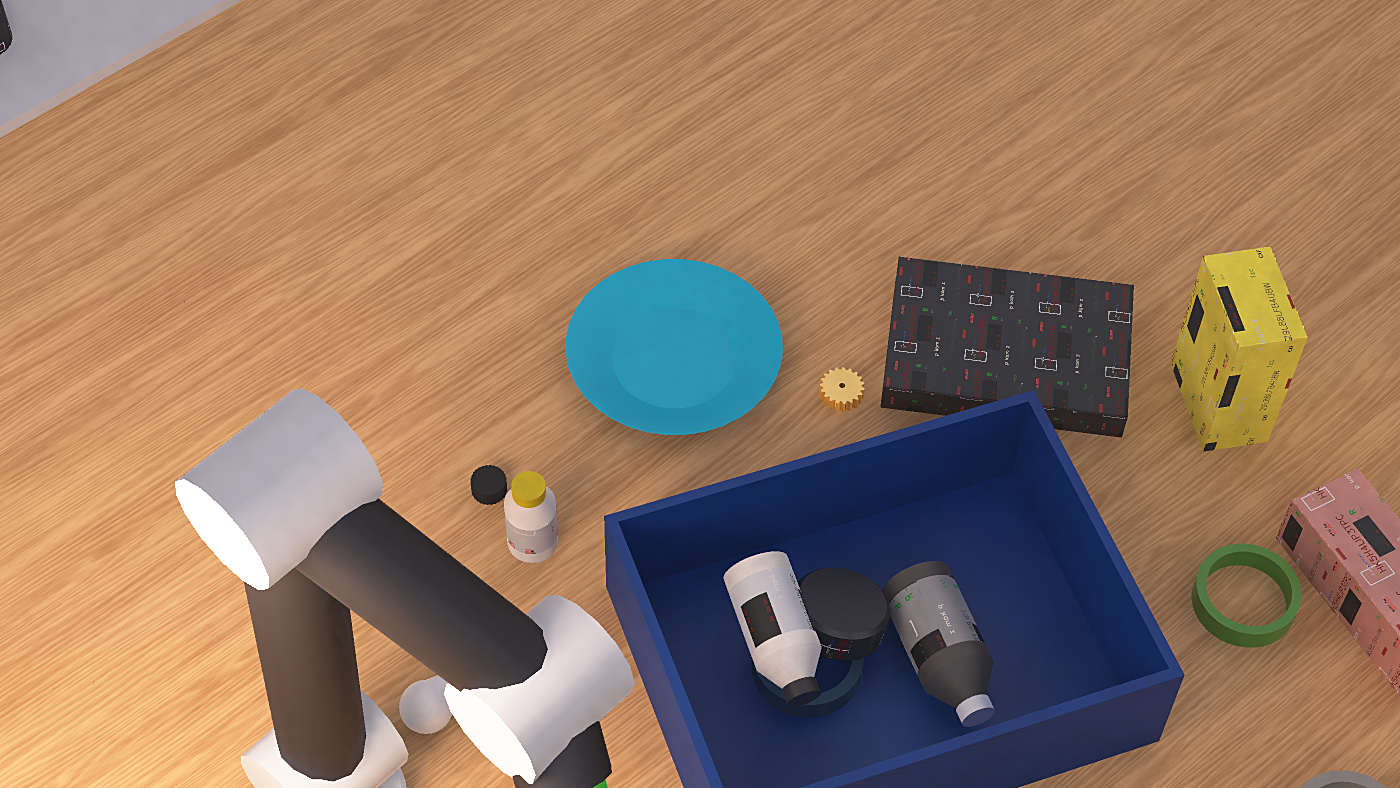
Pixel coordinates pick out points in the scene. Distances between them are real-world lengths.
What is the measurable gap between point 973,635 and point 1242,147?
68.5cm

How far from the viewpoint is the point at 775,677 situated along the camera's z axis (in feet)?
6.554

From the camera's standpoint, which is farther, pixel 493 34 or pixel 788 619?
pixel 493 34

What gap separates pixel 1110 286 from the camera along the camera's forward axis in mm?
2301

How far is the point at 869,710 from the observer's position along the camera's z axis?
2.073m

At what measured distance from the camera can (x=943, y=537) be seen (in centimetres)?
217.4

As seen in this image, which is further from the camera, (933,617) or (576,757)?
(933,617)

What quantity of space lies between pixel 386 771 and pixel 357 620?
231mm

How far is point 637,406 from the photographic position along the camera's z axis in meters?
2.244

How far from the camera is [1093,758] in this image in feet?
6.705

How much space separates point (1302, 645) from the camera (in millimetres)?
2120

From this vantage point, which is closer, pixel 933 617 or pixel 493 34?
pixel 933 617

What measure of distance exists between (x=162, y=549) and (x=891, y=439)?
0.659 m

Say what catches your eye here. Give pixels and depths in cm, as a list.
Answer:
- cap [488,484]: 218.2 cm
- bottle [776,624]: 199.6 cm

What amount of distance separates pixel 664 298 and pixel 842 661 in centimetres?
42.2

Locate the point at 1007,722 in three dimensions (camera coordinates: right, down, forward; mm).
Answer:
(248, 265, 1938)

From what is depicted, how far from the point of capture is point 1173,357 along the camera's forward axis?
2.280 meters

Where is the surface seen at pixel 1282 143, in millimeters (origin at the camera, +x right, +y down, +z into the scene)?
(594, -255, 2453)
